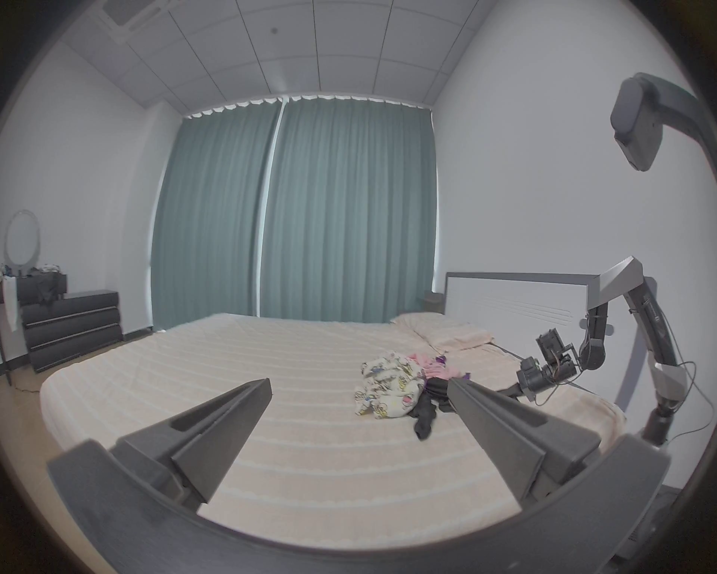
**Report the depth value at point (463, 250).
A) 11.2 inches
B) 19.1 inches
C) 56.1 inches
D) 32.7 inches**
C

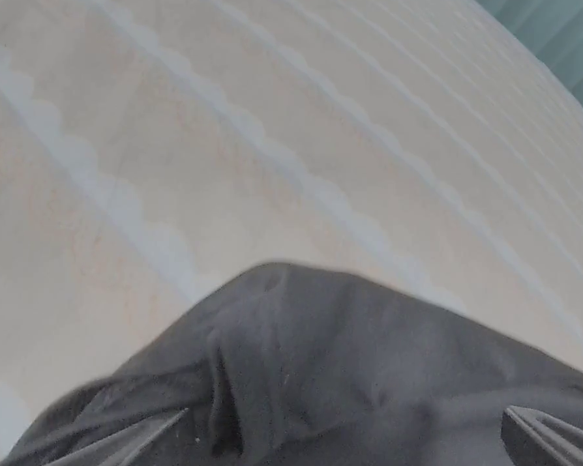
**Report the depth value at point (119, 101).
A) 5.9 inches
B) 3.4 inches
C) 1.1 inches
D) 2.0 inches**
A

